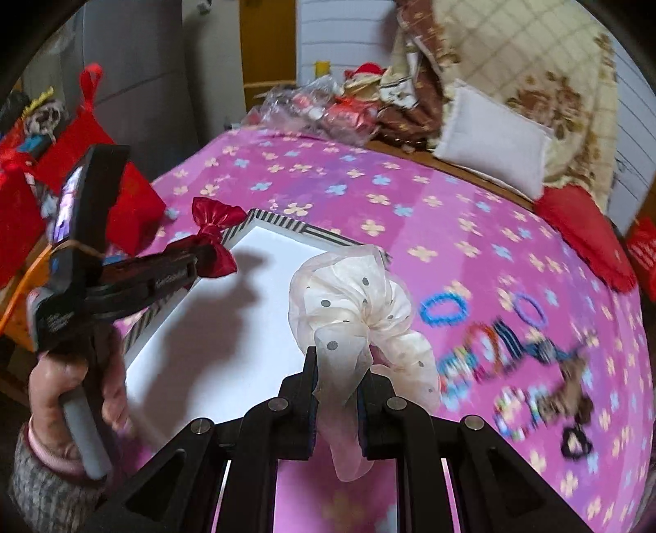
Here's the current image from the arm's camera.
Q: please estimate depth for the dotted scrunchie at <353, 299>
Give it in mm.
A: 142 mm.
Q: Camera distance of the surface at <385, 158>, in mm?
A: 583 mm.
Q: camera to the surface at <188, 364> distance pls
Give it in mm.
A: 248 mm.
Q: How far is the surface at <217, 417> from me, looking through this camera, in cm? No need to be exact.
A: 22 cm.
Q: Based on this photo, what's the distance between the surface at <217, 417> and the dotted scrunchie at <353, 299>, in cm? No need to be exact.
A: 19 cm.
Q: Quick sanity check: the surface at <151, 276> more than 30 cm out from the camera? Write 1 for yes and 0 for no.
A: 0
